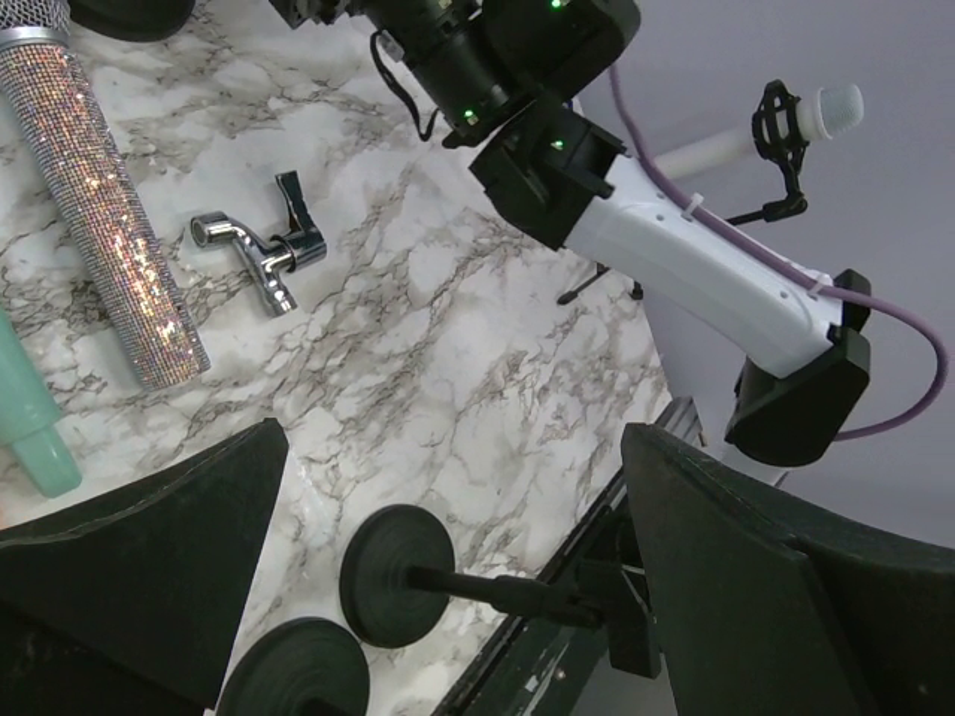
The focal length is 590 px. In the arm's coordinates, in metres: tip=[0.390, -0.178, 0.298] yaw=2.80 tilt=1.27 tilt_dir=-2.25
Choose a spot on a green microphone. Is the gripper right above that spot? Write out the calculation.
Green microphone: at (27, 406)
Where the gripper would land: (113, 478)
Gap right in the image ≈ -0.051 m
Gap up in the image ≈ 0.032 m
Image right, in the arm's axes = (cos(yaw), sin(yaw)) = (cos(2.80), sin(2.80)) = (-0.942, 0.335)
Image up, in the arm's axes = (-sin(yaw), cos(yaw)) = (-0.335, -0.942)
Move = gap right × image right + gap up × image up = -0.051 × (-0.942, 0.335) + 0.032 × (-0.335, -0.942) = (0.037, -0.047) m
New position = tip + move = (0.390, -0.178) + (0.037, -0.047) = (0.427, -0.225) m
Distance to move = √(0.037² + (-0.047)²) = 0.060 m
Lined up (within 0.02 m)? 0.060 ≥ 0.02, so no
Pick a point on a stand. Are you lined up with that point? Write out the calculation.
Stand: at (399, 582)
Where the gripper would land: (113, 478)
Gap right in the image ≈ 0.204 m
Gap up in the image ≈ -0.071 m
Image right, in the arm's axes = (cos(yaw), sin(yaw)) = (cos(2.80), sin(2.80)) = (-0.942, 0.335)
Image up, in the arm's axes = (-sin(yaw), cos(yaw)) = (-0.335, -0.942)
Move = gap right × image right + gap up × image up = 0.204 × (-0.942, 0.335) + (-0.071) × (-0.335, -0.942) = (-0.168, 0.135) m
New position = tip + move = (0.390, -0.178) + (-0.168, 0.135) = (0.222, -0.043) m
Distance to move = √((-0.168)² + 0.135²) = 0.216 m
Lined up (within 0.02 m)? 0.216 ≥ 0.02, so no
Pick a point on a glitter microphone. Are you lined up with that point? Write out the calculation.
Glitter microphone: at (45, 82)
Where the gripper would land: (113, 478)
Gap right in the image ≈ -0.071 m
Gap up in the image ≈ 0.194 m
Image right, in the arm's axes = (cos(yaw), sin(yaw)) = (cos(2.80), sin(2.80)) = (-0.942, 0.335)
Image up, in the arm's axes = (-sin(yaw), cos(yaw)) = (-0.335, -0.942)
Move = gap right × image right + gap up × image up = -0.071 × (-0.942, 0.335) + 0.194 × (-0.335, -0.942) = (0.002, -0.207) m
New position = tip + move = (0.390, -0.178) + (0.002, -0.207) = (0.392, -0.385) m
Distance to move = √(0.002² + (-0.207)²) = 0.207 m
Lined up (within 0.02 m)? 0.207 ≥ 0.02, so no
